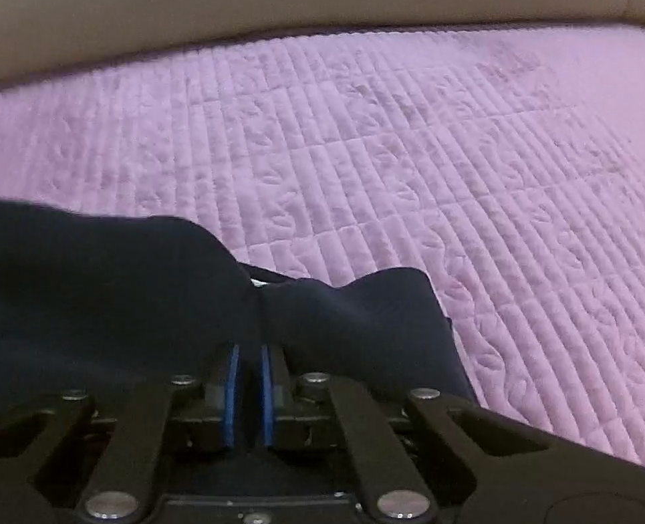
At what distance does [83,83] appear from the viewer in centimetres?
34.8

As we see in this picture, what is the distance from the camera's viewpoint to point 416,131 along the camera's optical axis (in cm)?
29.1

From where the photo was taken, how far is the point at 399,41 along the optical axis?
0.377 metres

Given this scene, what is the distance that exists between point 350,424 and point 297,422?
15mm

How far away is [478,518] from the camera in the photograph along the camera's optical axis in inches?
2.16

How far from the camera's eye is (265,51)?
14.41 inches

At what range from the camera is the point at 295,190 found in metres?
0.255

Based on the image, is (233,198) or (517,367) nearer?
(517,367)

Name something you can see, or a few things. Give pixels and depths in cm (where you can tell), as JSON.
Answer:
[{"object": "garment", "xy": [1, 308]}, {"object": "pink bedcover", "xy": [488, 188], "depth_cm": 25.6}]

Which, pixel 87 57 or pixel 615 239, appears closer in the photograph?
pixel 615 239

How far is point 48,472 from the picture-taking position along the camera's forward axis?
0.060 meters

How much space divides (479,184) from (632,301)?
10.3 cm

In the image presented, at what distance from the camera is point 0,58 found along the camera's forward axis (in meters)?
0.325

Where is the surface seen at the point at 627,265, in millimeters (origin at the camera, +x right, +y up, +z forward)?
(155, -3, 217)

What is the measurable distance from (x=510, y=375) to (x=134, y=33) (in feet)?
1.187

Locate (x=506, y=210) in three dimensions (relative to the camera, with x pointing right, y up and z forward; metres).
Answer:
(0.095, 0.025, 0.242)

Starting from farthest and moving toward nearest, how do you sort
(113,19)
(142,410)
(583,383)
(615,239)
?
(113,19), (615,239), (583,383), (142,410)

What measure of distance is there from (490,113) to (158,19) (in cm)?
26.2
